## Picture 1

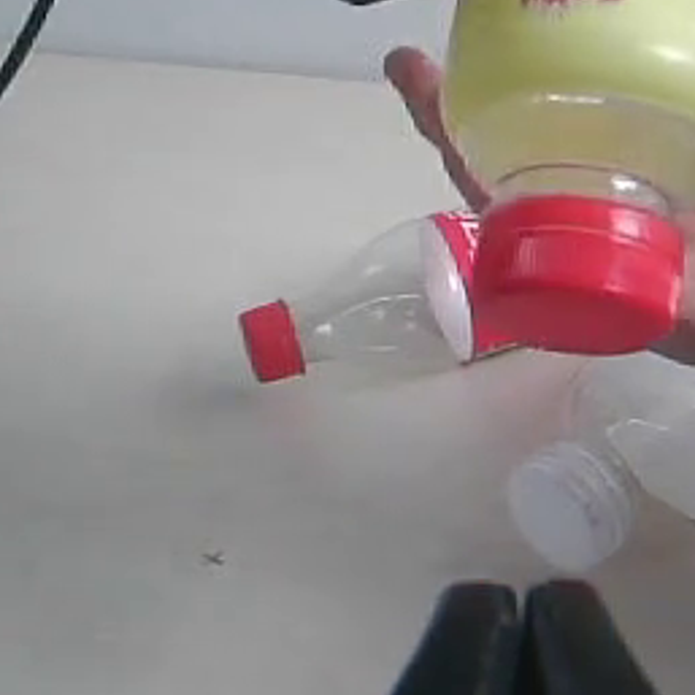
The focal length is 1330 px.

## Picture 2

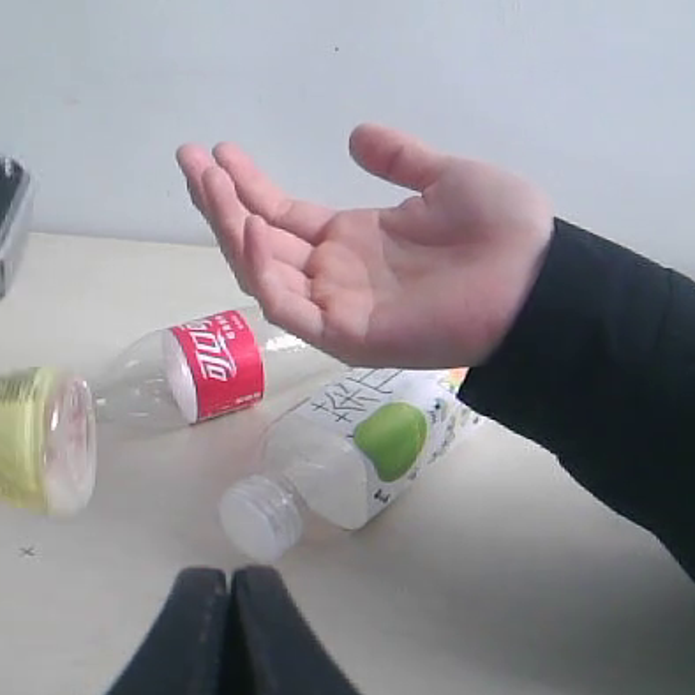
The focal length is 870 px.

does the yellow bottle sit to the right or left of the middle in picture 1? Right
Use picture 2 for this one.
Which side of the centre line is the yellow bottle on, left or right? Left
